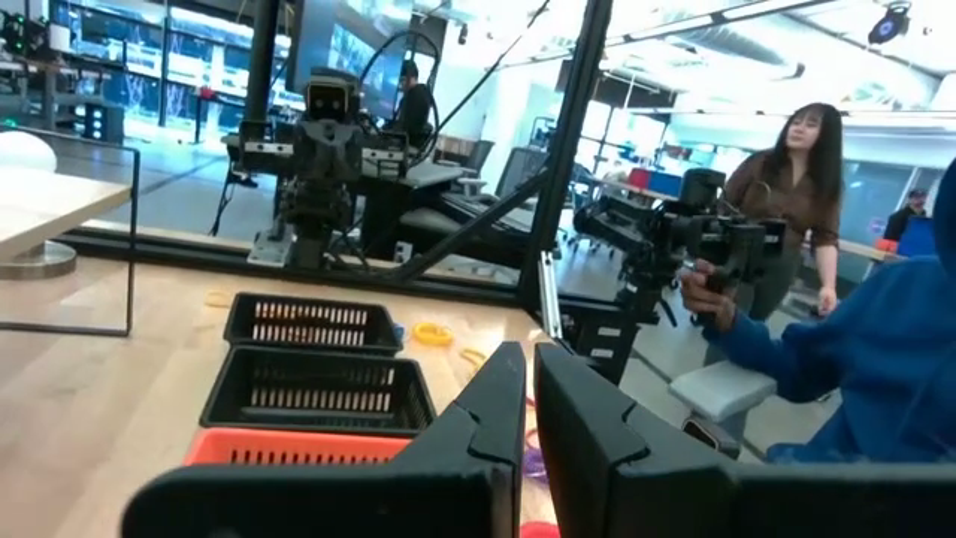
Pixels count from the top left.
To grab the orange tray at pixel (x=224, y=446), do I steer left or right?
left
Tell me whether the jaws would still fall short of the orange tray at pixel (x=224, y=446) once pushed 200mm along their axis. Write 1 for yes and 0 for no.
0
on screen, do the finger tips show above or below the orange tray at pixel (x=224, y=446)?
above
